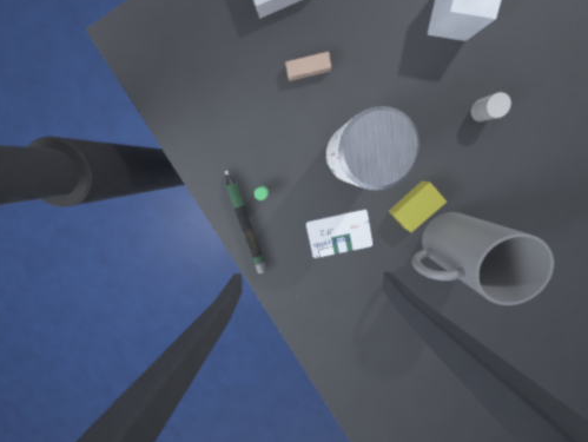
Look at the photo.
Report the depth value at the cylinder @ (490,107). (in m) Use a full sentence.
The range from the camera to the cylinder @ (490,107) is 0.293 m.
Report the depth value at the mug @ (500,269). (in m) Use a full sentence.
The range from the camera to the mug @ (500,269) is 0.302 m.
Report the depth value at the can @ (375,149). (in m) Use a full sentence.
The range from the camera to the can @ (375,149) is 0.227 m.
Report the depth value at the card @ (339,233). (in m) Use a full sentence.
The range from the camera to the card @ (339,233) is 0.357 m.
Report the depth value at the spot at (183,177). (in m) Use a full sentence.
The range from the camera to the spot at (183,177) is 0.344 m.
Report the depth value at the block @ (417,205). (in m) Use a full sentence.
The range from the camera to the block @ (417,205) is 0.325 m.
